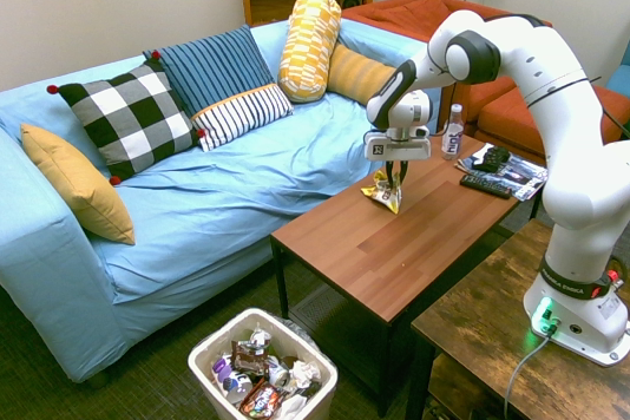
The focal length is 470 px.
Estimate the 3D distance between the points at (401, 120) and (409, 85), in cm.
15.3
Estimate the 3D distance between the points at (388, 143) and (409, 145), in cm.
6.6
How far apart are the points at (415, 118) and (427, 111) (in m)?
0.038
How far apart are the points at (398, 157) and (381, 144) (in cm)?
6.6
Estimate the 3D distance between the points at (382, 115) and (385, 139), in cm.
18.6
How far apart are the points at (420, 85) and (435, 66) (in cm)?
6.5
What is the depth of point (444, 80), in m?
1.078
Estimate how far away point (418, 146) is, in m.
1.412
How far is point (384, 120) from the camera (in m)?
1.218
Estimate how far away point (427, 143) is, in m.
1.402
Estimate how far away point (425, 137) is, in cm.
139.4
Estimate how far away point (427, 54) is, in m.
1.062
